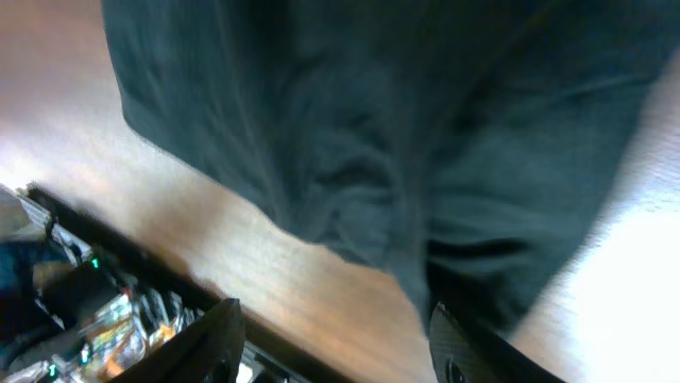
Which one is closer up, pixel [182, 222] or pixel [276, 117]?
1: pixel [182, 222] 2: pixel [276, 117]
=> 2
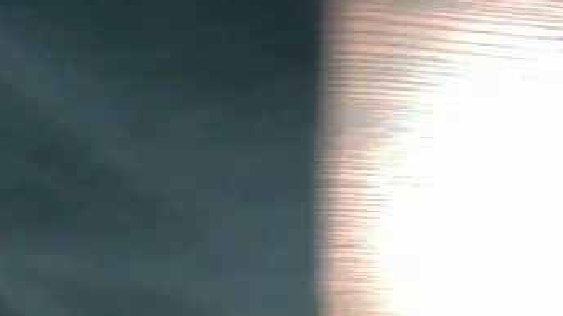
Which one is closer up, pixel [190, 252] or pixel [412, 145]?
1: pixel [190, 252] 2: pixel [412, 145]
=> 2
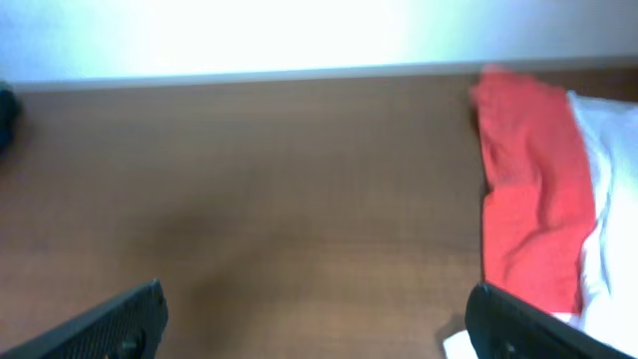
Which one is closer up, pixel [527, 92] or pixel [499, 246]?
1: pixel [499, 246] 2: pixel [527, 92]
=> 1
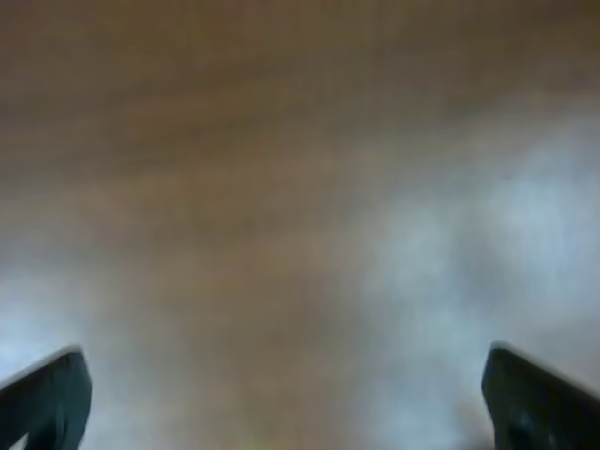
Which one is closer up, pixel [414, 26] or pixel [569, 266]?
1: pixel [569, 266] 2: pixel [414, 26]
=> 2
